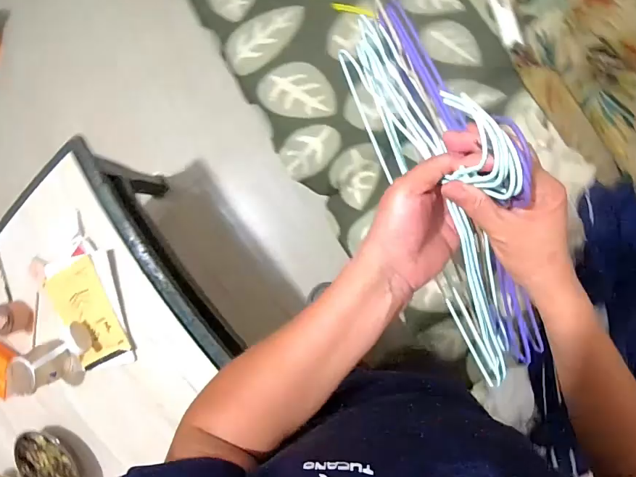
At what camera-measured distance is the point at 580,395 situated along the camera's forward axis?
30.1 centimetres

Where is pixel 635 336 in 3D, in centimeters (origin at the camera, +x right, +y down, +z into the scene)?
(72.7, 23.4, 82.5)

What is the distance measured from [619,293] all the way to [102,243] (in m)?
1.08

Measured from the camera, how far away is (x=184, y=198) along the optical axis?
1.33 metres

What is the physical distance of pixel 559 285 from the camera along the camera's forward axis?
27.9 centimetres

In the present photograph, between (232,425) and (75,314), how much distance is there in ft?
2.00

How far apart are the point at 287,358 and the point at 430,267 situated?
0.412ft

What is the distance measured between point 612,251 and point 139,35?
63.50 inches

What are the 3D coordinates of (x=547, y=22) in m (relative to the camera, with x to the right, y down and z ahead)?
(0.499, -0.520, 0.848)

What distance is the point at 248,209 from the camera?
1.41 metres

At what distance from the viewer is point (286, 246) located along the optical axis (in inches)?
56.31

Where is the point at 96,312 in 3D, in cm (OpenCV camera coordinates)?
(-42.6, 12.8, 75.4)

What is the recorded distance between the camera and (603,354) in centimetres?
27.7

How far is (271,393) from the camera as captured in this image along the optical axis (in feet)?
0.99

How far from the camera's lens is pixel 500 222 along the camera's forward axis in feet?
0.92

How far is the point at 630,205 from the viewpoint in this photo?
820 mm
